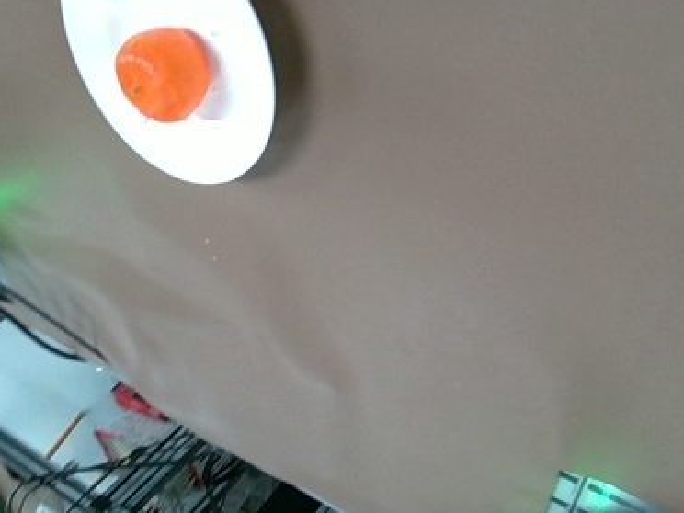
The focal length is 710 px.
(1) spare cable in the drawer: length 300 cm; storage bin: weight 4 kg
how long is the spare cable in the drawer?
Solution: the spare cable is 300 cm long.
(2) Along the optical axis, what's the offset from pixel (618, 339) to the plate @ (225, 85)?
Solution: 8.2 centimeters
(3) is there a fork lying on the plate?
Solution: no, there's no fork on the plate.
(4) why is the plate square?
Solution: it isn't square, the plate has a rounded edge.
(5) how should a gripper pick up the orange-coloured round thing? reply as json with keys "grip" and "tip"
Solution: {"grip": "close gently around its sides", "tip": "don't squeeze hard, it may be soft and could roll"}
